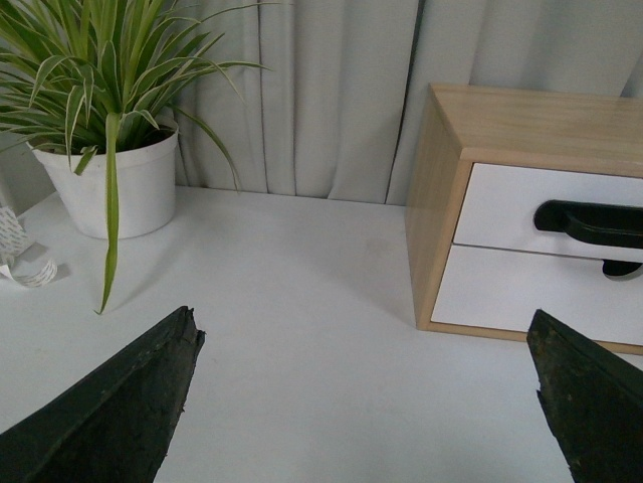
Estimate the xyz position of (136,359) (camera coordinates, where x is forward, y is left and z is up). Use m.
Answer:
(0.076, 0.035, -0.021)

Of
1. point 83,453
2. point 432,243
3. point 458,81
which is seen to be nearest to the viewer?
point 83,453

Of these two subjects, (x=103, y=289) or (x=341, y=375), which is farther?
(x=103, y=289)

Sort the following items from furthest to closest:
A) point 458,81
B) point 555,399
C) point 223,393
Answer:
point 458,81 → point 223,393 → point 555,399

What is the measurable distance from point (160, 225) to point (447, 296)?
1.392 feet

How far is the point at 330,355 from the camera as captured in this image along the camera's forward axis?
0.417m

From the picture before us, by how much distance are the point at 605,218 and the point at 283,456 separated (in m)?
0.330

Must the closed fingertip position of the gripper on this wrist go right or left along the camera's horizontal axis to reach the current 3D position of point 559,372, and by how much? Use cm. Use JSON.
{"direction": "right", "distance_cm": 4.3}

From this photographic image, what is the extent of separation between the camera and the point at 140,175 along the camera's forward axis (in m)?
0.525

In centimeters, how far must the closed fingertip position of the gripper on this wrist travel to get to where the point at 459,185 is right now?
28.2

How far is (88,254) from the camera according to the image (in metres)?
0.540

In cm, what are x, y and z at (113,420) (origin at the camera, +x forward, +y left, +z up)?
(6.8, 3.6, -3.0)

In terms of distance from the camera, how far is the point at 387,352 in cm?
42.1

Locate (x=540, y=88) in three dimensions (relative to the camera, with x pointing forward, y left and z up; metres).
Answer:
(0.560, -0.308, 0.224)

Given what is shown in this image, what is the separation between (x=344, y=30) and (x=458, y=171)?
315 millimetres

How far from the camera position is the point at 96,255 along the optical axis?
0.539 metres

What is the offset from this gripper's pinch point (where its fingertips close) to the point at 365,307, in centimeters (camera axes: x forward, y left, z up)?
(37.9, -4.3, -5.0)

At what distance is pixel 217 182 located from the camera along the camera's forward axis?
72.2 centimetres

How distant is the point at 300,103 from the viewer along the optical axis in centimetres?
61.1

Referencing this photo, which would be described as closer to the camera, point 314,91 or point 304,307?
point 304,307

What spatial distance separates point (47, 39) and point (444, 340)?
0.546 meters

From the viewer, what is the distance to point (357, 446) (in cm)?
33.5

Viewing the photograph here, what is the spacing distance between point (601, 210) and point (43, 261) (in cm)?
62.9

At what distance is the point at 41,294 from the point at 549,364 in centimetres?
53.9

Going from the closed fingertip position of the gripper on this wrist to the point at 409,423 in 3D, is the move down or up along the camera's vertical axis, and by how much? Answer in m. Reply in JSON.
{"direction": "down", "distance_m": 0.135}

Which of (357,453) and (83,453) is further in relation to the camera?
(357,453)

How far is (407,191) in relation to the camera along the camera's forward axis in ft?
2.163
